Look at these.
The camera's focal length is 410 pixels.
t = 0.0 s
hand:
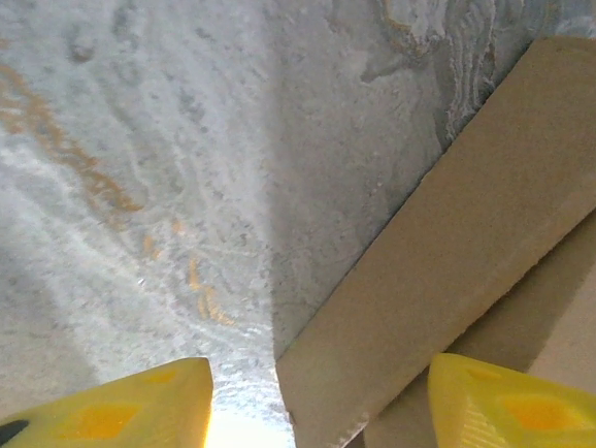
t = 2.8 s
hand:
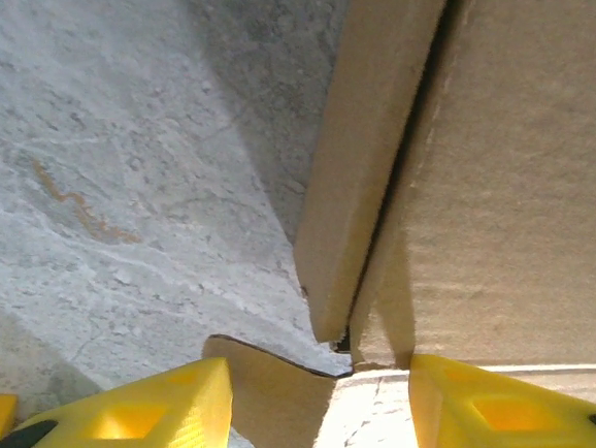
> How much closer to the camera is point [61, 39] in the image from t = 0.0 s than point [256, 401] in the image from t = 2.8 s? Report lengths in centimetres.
2.2
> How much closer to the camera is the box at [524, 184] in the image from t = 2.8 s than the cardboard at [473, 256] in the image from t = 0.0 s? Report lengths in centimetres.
2.8
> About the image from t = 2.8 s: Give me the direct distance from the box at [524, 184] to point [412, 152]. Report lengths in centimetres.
2.4
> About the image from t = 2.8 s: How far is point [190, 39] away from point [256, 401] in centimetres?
8.9
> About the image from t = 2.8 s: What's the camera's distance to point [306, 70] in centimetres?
10.4
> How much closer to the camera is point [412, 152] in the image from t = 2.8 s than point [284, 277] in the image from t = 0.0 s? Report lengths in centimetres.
6.8
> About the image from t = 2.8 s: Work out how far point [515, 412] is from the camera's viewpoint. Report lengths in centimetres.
6.9
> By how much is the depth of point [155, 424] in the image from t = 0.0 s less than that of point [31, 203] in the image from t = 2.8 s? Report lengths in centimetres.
4.3
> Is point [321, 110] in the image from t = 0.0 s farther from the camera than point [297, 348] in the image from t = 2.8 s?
No.
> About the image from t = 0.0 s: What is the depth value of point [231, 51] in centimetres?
8.9
